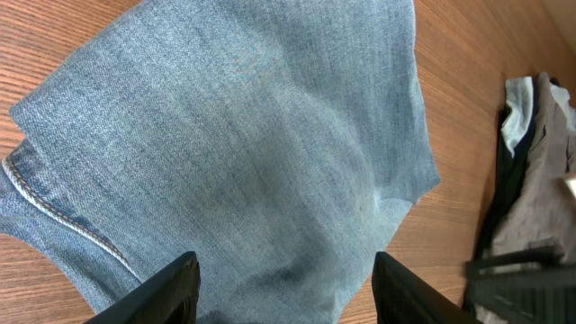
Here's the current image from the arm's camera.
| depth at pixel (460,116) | 388 millimeters |
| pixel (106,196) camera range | 158 millimeters |
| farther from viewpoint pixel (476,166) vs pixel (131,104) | Pixel (476,166) |
